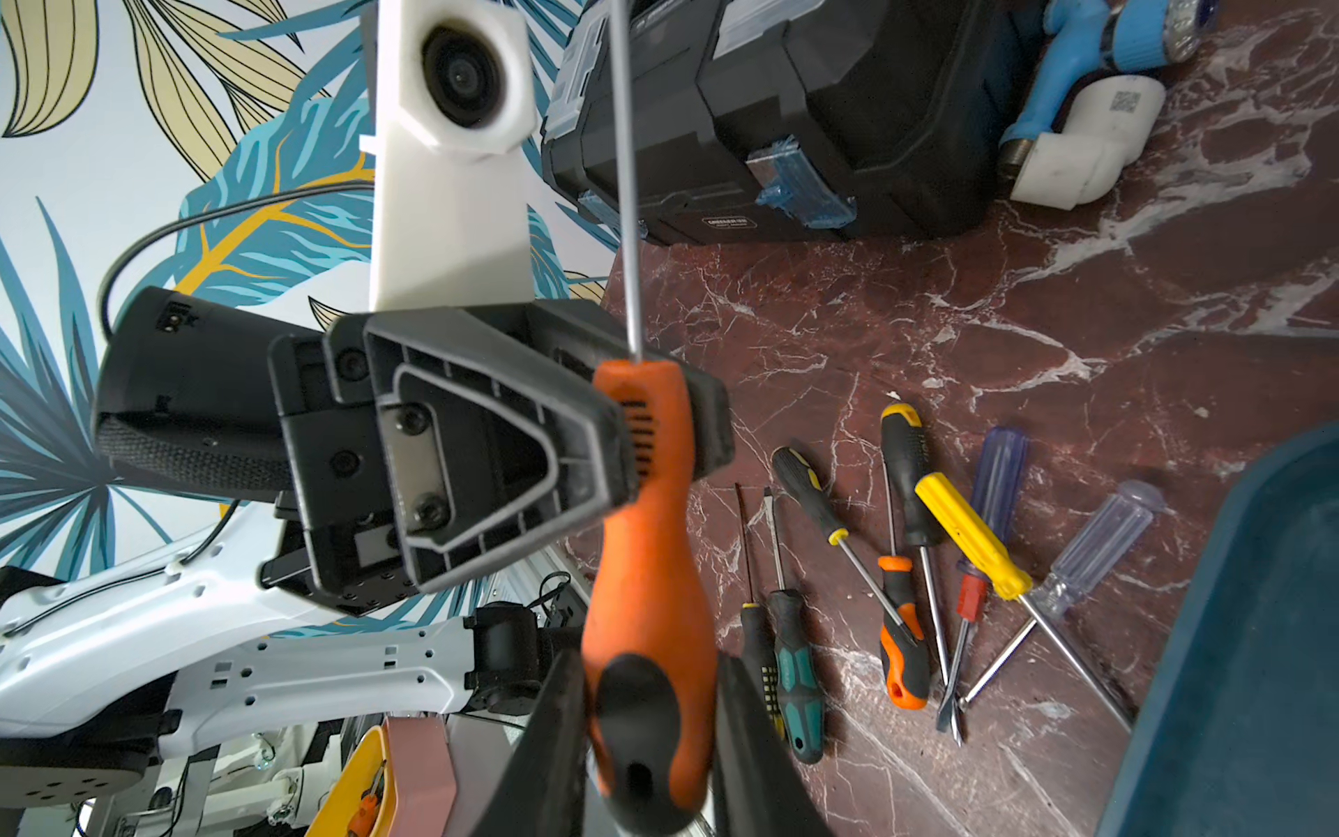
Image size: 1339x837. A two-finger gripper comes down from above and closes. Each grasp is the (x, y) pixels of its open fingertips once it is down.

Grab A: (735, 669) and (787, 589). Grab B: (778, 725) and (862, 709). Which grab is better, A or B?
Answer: B

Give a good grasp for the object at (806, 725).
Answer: [[785, 747], [847, 663]]

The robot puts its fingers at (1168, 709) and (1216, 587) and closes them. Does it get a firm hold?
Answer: No

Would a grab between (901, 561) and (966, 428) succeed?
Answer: No

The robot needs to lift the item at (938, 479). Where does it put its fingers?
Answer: [[1006, 619], [1047, 520]]

